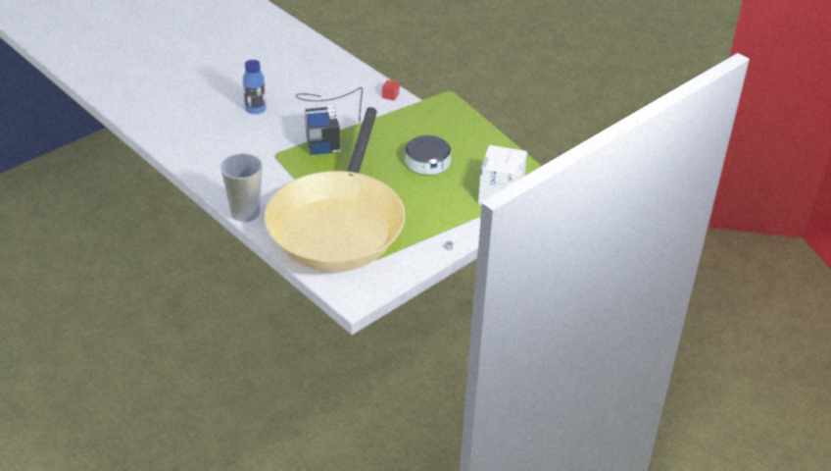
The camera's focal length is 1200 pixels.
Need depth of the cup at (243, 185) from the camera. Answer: Around 2.03 m.
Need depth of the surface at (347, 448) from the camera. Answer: Around 2.70 m.
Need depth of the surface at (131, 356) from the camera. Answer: Around 2.90 m.
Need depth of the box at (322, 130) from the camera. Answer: Around 2.21 m.
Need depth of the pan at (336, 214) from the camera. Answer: Around 2.11 m.
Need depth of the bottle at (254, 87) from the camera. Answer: Around 2.30 m.
